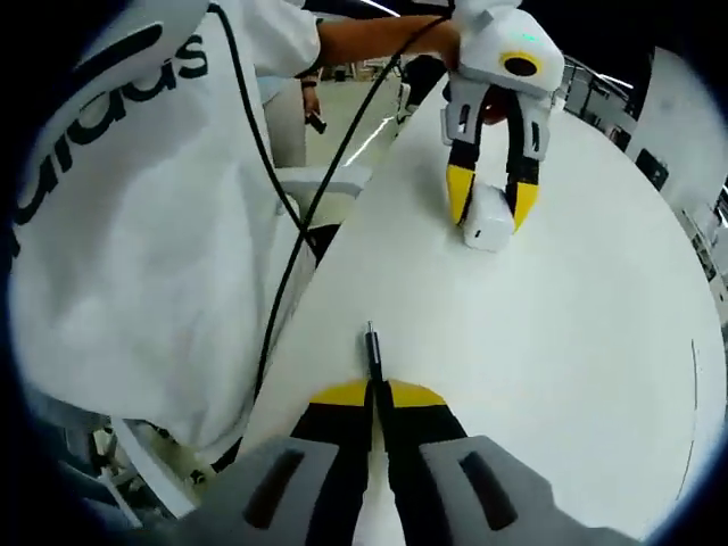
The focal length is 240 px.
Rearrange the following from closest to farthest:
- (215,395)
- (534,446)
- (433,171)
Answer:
(534,446)
(215,395)
(433,171)

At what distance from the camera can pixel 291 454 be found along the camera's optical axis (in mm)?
51

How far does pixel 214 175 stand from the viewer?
0.523 feet

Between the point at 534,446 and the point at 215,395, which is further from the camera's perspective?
the point at 215,395

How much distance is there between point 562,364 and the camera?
0.128 metres

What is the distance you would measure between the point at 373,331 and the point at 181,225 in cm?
16.8

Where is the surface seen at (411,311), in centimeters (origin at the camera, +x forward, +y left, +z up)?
(15.5, -2.2, -2.2)

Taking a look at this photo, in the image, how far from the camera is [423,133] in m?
0.323

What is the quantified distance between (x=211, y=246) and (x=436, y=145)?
1.008 feet

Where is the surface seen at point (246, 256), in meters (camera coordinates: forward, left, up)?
(0.201, 0.124, 0.020)

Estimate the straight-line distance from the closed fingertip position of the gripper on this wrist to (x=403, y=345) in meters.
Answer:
0.021

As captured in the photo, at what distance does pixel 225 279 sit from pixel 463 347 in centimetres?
19.9

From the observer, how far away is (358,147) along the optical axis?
71.24 inches

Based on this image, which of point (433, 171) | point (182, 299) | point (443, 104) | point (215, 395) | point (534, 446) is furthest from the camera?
point (443, 104)

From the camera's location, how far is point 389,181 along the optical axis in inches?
9.39

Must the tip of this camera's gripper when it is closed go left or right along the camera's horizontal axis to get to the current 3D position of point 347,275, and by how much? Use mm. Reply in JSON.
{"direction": "left", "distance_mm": 33}

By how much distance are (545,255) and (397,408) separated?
196mm

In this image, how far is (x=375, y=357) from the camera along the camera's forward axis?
0.129m

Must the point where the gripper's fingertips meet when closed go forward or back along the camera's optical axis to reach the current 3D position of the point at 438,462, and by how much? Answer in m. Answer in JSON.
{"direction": "back", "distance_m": 0.079}

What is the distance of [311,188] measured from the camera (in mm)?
403

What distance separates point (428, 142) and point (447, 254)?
0.212 m

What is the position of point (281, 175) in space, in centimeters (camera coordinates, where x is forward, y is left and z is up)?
(40.7, 18.5, 19.5)

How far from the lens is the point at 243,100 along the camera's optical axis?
0.348 feet

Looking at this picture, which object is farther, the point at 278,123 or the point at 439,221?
the point at 278,123

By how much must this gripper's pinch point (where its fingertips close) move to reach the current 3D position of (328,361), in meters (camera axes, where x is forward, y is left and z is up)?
(0.008, 0.041, 0.005)

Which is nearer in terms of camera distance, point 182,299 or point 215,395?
point 182,299

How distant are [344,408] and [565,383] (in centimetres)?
15.4
